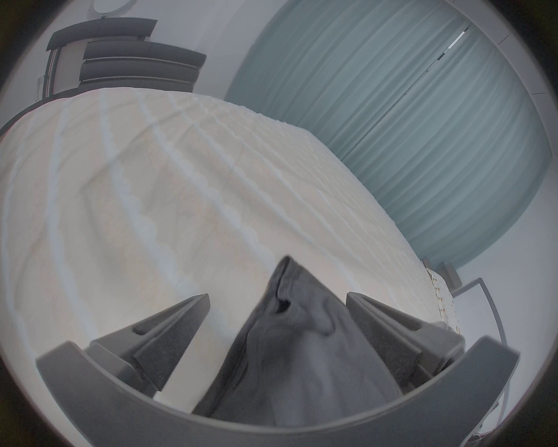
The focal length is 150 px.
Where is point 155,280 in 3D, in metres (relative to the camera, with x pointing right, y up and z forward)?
(-0.087, -0.040, 0.084)

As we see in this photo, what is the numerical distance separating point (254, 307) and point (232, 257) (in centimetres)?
4.7

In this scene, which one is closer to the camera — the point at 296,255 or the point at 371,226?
the point at 296,255

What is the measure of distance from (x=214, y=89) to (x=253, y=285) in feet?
7.256

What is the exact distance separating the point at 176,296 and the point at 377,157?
4.720ft

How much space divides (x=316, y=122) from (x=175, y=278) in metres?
1.496

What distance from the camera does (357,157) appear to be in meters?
1.134

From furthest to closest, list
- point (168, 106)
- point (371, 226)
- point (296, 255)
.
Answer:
1. point (371, 226)
2. point (168, 106)
3. point (296, 255)

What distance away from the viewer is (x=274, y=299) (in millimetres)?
127

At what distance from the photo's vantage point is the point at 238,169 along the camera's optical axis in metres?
0.213

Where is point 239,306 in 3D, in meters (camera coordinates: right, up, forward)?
(-0.031, -0.066, 0.109)

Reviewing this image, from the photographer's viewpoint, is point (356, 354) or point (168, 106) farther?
point (168, 106)

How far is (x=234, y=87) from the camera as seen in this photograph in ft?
4.598

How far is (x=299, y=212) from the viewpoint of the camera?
0.237 meters

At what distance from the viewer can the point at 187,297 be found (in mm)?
91

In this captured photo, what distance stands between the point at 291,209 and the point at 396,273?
0.392 meters

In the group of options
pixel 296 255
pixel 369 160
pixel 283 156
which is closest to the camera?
pixel 296 255

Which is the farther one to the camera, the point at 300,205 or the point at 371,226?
the point at 371,226

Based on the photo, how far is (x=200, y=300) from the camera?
0.271 ft

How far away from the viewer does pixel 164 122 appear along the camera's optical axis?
0.177 meters

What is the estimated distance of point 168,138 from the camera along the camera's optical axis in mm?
164

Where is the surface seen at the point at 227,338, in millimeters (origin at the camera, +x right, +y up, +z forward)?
(-37, -83, 90)

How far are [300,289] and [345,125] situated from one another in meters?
1.394
